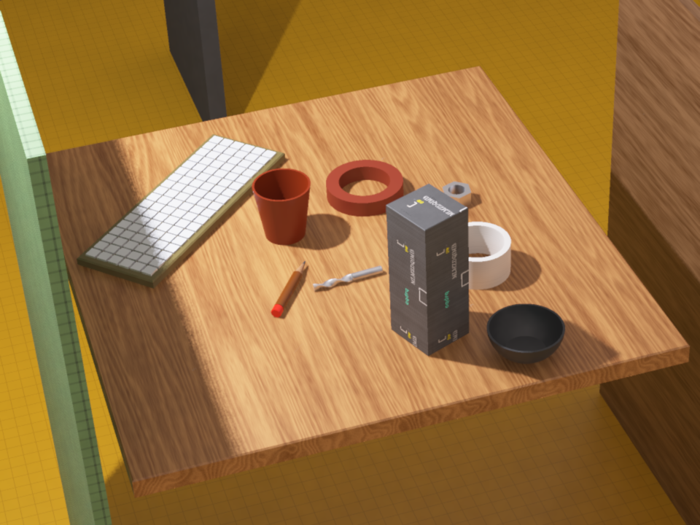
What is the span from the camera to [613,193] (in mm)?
3110

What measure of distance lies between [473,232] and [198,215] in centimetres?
40.5

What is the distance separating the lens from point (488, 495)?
3.20 metres

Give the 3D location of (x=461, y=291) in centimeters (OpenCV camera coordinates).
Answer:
(14.5, 3.7, 227.0)

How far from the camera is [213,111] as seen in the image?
4.13 m

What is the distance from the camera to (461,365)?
2270mm

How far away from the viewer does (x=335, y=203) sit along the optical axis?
2558 mm

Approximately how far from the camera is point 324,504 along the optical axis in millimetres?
3197

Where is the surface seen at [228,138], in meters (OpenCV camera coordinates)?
(-0.187, -0.190, 2.706)

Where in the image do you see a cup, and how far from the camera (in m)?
(283, 204), 2.444 m

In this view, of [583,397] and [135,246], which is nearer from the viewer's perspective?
[135,246]

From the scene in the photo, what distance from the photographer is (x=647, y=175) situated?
294.4 cm

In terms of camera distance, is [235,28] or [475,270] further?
[235,28]

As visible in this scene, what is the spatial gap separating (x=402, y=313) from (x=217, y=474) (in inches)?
12.99

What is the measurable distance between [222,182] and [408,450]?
2.933 ft

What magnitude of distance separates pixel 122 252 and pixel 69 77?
208.7cm

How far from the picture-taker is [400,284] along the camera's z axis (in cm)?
226.7

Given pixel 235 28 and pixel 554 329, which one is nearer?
pixel 554 329
